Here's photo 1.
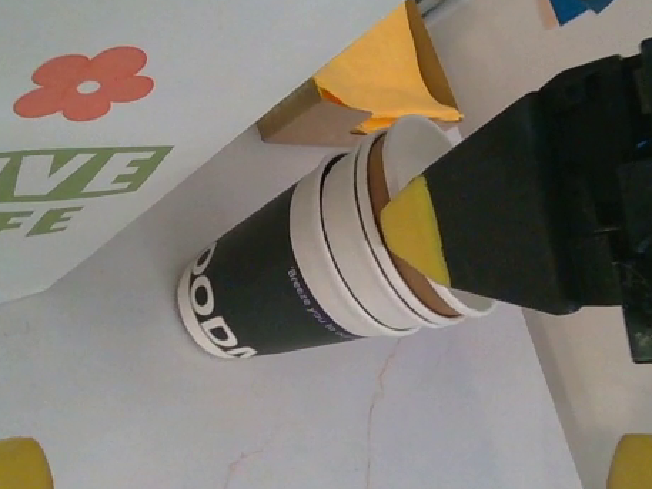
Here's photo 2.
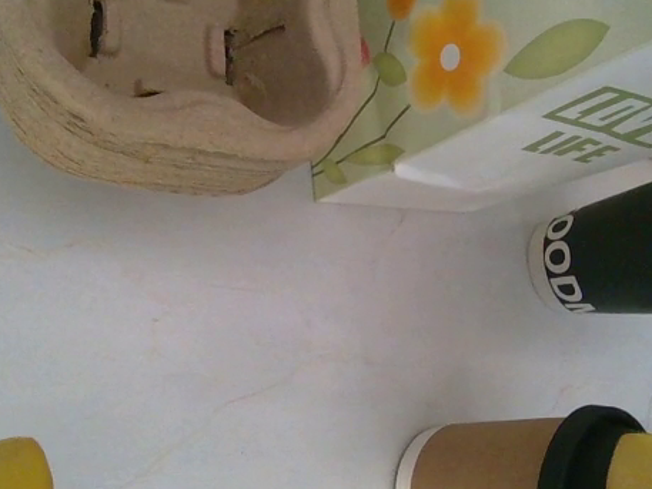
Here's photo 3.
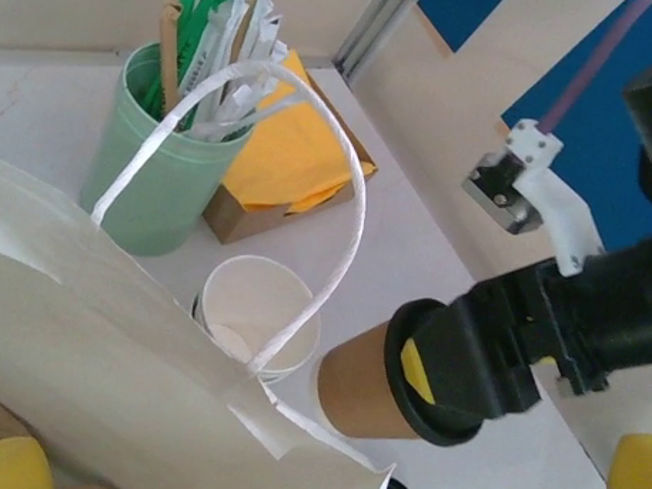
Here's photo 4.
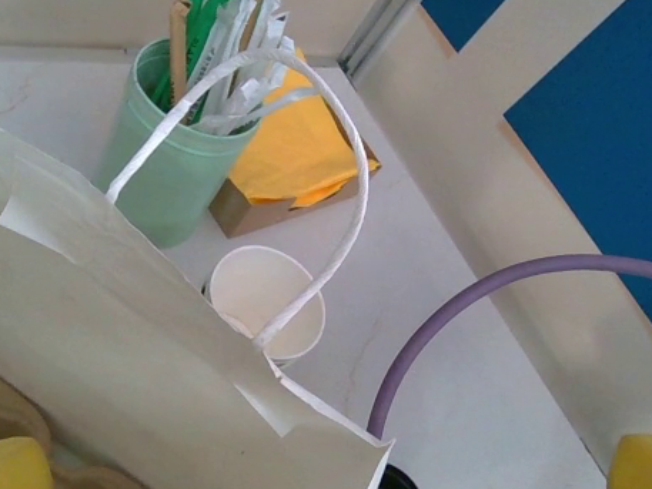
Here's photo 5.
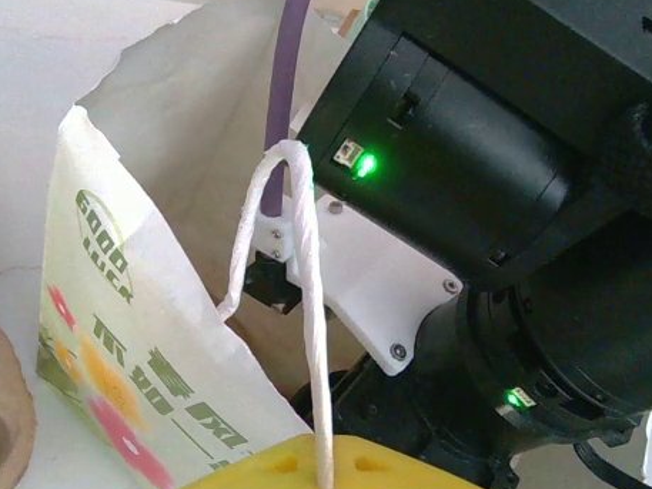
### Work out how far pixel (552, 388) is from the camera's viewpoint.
Looks like 154 millimeters.

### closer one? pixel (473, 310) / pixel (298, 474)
pixel (298, 474)

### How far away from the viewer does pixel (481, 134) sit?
Estimated at 110 millimeters.

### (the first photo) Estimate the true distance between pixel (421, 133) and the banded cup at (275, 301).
Approximately 90 millimeters.

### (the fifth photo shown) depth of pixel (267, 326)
396 millimeters or so.

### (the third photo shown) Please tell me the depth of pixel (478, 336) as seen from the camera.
About 266 millimeters from the camera.

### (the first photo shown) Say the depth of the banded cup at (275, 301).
Approximately 235 millimeters.

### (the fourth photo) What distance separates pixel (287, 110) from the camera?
Roughly 659 millimeters from the viewpoint.

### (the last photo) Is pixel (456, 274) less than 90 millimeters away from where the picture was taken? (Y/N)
N

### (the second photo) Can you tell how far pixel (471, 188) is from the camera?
259 millimeters or so.

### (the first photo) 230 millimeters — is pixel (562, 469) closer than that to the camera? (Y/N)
N

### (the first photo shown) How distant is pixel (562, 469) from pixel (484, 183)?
Around 492 millimeters, point to point.

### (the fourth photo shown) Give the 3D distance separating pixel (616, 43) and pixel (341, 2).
Approximately 359 millimeters.

